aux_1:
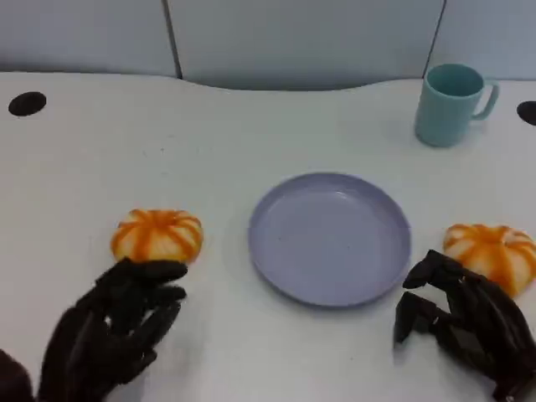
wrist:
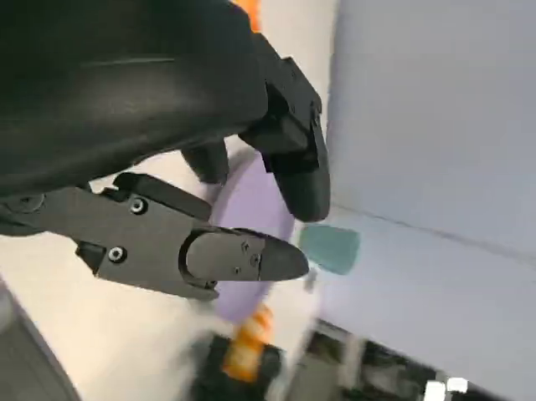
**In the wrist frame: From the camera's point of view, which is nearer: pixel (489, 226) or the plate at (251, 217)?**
The plate at (251, 217).

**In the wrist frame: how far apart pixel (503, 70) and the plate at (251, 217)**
~0.406 metres.

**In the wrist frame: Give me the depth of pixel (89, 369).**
~0.237 metres.

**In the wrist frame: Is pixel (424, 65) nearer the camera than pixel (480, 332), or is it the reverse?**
Pixel (424, 65).

